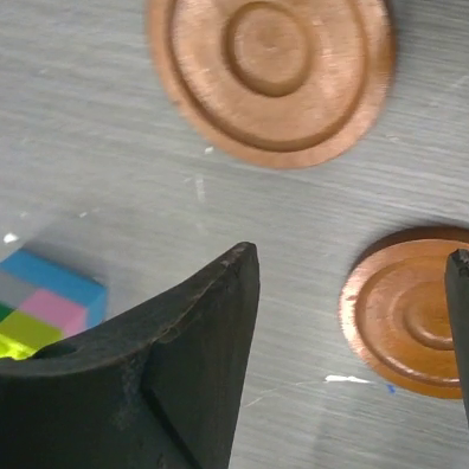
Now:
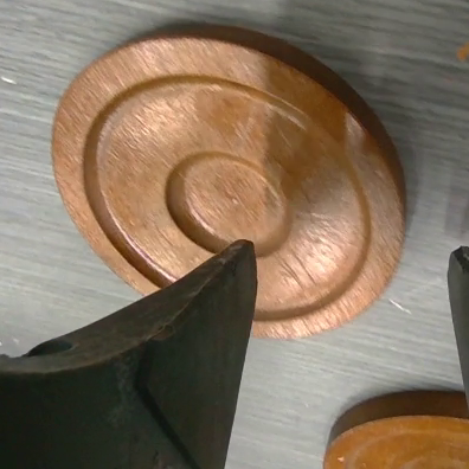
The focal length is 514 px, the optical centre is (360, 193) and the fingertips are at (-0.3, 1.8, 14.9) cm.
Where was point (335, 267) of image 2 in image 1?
[341, 99]
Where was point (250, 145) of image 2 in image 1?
out of view
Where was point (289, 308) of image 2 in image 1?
[308, 141]
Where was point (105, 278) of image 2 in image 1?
[174, 138]
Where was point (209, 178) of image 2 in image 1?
[254, 29]
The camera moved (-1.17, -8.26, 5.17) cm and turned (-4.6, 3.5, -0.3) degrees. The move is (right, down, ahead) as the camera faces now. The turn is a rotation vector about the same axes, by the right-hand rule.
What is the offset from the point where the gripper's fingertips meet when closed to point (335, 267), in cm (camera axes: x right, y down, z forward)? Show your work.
In image 1: (341, 99)
Lens distortion: small
Corrected for the turn = (341, 99) rotated by (4.6, -3.5, 0.3) degrees = (309, 55)
Shift in y = 55 − 267 = -212 px
Pixels from centre = 55 − 193 = -138 px
Depth = (focal length × move down − pixels from centre × move ahead) / shift = (514 × (-8.26) − (-138) × 5.17) / (-212) = (-4245.64 − (-713.46)) / (-212) = -3532.18 / (-212) = 16.7 cm
Right of the camera = (x − centre x) × depth / focal length = (335 − 360) × 16.7 / 514 = -0.8 cm
Down from the camera = (y − centre y) × depth / focal length = (267 − 193) × 16.7 / 514 = 2.4 cm
From the fingertips = (right, down, depth) − fingertips = (-0.8, 2.4, 16.7) − (-0.3, 1.8, 14.9) = (-0.5, 0.6, 1.8) cm
Between the fingers? maybe
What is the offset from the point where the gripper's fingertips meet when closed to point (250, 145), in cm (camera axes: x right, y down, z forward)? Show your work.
In image 1: out of view, so can't triangulate
Depth ≈ 14.4 cm
Right of the camera = (x − centre x) × depth / focal length = (250 − 360) × 14.4 / 514 = -3.1 cm
Down from the camera = (y − centre y) × depth / focal length = (145 − 193) × 14.4 / 514 = -1.3 cm
From the fingertips = (right, down, depth) − fingertips = (-3.1, -1.3, 14.4) − (-0.3, 1.8, 14.9) = (-2.8, -3.1, -0.5) cm
Between the fingers? no
